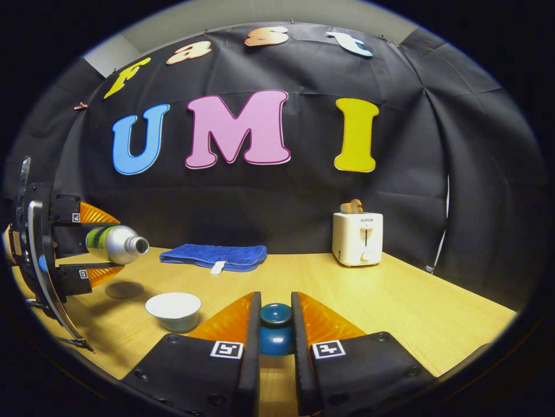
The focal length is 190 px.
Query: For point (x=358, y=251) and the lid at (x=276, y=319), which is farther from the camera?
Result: Point (x=358, y=251).
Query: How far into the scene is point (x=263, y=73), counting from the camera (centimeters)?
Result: 53.1 centimeters.
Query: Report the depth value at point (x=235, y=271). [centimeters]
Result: 47.7 centimeters.
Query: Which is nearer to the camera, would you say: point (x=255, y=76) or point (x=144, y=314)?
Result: Point (x=144, y=314).
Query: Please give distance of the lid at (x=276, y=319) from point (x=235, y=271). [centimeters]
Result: 41.5 centimeters.
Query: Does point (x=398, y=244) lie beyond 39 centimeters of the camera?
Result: Yes.
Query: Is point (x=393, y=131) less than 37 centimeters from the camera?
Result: No.
